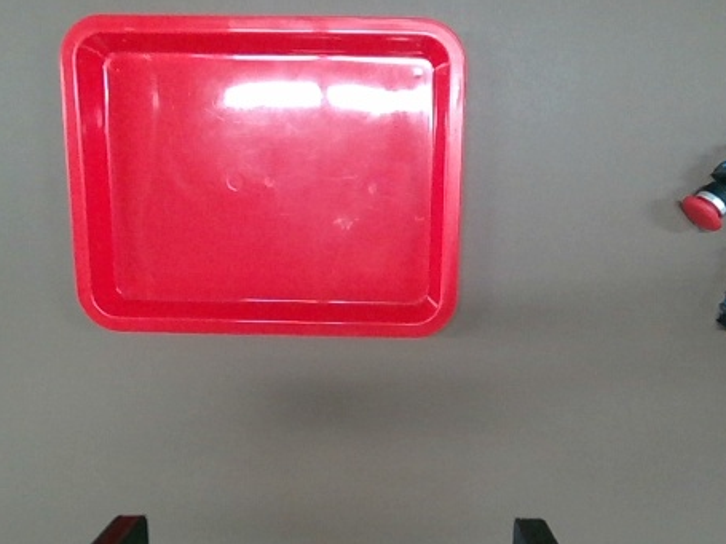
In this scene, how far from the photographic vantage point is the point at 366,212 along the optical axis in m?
0.554

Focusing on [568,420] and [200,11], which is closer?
[200,11]

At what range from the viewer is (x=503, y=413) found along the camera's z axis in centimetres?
57.9

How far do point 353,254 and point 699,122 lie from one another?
12.71 inches

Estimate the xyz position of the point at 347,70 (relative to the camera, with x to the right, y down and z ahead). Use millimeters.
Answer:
(-13, -172, 536)

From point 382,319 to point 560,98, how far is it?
0.809ft

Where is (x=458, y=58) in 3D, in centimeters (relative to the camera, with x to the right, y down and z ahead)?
(7.8, -17.4, 50.8)

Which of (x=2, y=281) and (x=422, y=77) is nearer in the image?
(x=422, y=77)

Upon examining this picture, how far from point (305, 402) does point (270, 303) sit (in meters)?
0.101

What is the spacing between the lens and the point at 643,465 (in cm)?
58.2

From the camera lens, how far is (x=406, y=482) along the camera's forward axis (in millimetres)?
592

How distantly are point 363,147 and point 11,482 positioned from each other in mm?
475

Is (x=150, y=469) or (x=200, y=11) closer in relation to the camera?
(x=200, y=11)

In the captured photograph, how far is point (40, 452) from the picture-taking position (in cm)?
60.0

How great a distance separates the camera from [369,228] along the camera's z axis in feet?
1.824

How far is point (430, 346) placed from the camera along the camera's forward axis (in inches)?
22.51

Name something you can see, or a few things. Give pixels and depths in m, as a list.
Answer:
- red tray (90, 165): 0.534 m

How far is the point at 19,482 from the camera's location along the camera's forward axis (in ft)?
1.985
